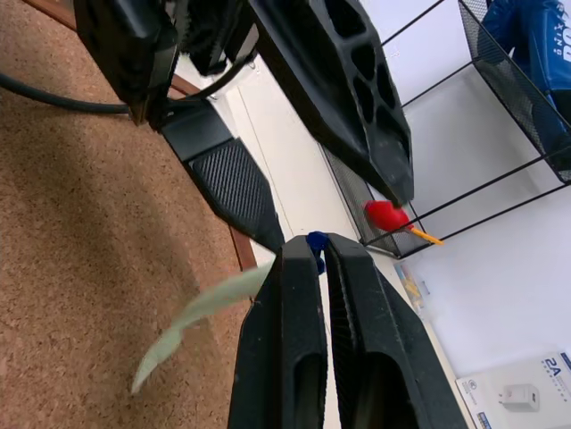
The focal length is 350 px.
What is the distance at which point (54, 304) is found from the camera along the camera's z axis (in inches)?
5.23

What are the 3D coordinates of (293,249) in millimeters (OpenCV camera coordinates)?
(3, 8, 85)

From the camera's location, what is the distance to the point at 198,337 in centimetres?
18.2

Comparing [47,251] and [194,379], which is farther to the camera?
[194,379]

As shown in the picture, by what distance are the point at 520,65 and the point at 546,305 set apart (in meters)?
0.366

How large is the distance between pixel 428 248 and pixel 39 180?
2.045 feet

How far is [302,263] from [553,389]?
0.618m

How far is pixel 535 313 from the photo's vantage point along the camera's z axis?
546 millimetres

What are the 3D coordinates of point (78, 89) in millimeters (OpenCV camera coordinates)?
(-118, -73, 200)

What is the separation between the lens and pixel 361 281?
72mm

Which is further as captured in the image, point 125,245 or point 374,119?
point 125,245

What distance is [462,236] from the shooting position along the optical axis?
615 mm

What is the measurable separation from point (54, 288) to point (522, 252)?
2.128 ft

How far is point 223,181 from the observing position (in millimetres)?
130

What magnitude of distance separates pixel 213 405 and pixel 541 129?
546 mm

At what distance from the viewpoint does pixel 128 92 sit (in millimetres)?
111

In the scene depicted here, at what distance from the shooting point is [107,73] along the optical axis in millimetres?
112

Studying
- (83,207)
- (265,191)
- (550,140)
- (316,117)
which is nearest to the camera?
(316,117)

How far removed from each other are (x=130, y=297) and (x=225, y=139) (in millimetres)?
86

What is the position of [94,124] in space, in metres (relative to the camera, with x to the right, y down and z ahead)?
(-0.107, -0.052, 0.196)

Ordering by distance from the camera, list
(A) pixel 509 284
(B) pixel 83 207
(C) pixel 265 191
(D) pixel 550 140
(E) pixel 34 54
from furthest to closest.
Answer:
(A) pixel 509 284 → (D) pixel 550 140 → (E) pixel 34 54 → (B) pixel 83 207 → (C) pixel 265 191

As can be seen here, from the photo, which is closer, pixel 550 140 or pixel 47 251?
pixel 47 251

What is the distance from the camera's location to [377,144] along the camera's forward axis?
0.296ft
